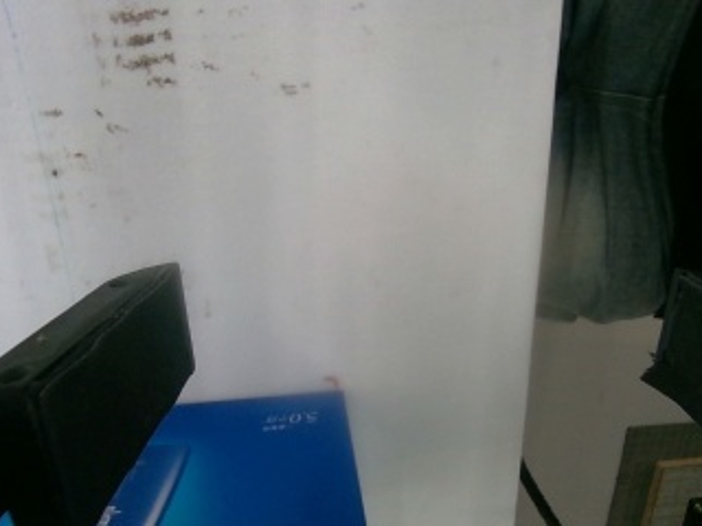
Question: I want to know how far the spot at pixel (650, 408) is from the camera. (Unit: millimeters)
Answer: 1197 millimeters

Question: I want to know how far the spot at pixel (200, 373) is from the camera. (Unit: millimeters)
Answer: 314 millimeters

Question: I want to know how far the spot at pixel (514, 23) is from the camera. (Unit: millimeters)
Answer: 274 millimeters

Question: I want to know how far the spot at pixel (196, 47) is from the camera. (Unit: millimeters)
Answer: 259 millimeters

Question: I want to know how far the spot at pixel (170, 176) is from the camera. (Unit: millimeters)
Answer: 277 millimeters

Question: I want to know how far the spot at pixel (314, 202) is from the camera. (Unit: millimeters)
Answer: 291 millimeters

